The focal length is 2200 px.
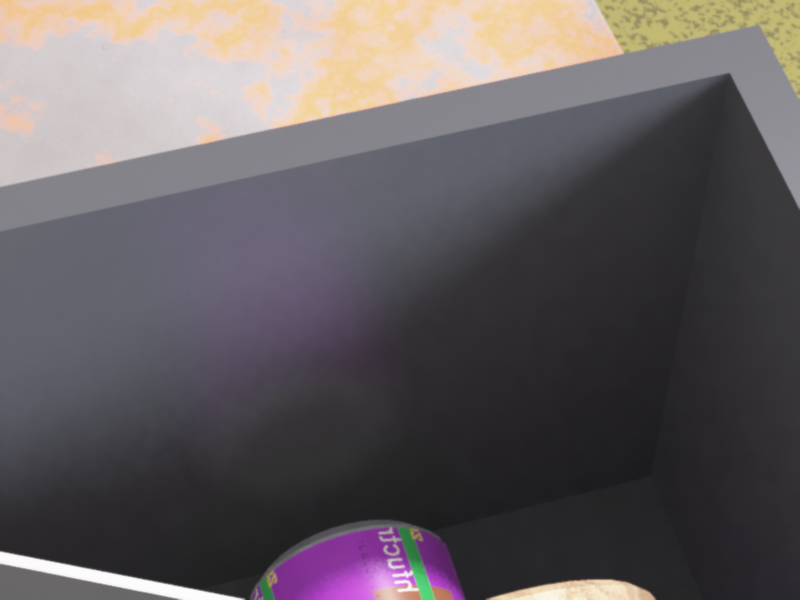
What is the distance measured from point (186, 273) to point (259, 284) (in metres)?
0.019

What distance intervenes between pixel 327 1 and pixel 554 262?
234 millimetres

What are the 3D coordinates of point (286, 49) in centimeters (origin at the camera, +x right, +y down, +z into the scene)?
(-3.7, -8.1, 71.4)

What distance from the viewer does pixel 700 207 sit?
0.519 meters

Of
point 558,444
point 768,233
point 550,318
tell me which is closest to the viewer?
point 768,233

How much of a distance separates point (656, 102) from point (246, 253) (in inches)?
3.76

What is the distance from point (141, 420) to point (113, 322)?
4.1 cm

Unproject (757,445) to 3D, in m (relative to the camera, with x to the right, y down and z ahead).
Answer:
(0.084, 0.034, 0.519)

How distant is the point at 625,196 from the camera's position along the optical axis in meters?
0.506

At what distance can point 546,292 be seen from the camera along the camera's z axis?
52.8cm

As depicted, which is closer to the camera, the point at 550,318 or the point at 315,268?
the point at 315,268

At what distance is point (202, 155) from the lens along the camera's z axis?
0.465 meters

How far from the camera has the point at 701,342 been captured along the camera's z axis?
0.543 m

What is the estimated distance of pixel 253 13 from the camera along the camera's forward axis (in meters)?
0.723

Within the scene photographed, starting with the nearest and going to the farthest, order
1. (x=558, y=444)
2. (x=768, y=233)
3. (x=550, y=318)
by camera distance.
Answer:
(x=768, y=233) → (x=550, y=318) → (x=558, y=444)

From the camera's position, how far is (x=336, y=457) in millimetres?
560

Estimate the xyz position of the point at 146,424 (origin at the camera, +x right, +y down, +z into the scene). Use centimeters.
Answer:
(-6.0, 3.0, 52.4)

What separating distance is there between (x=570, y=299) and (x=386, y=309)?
0.048 m

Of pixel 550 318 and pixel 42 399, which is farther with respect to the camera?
pixel 550 318

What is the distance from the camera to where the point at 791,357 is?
0.483m

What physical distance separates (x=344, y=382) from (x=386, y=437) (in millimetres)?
31

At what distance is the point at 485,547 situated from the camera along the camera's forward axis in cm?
60.1
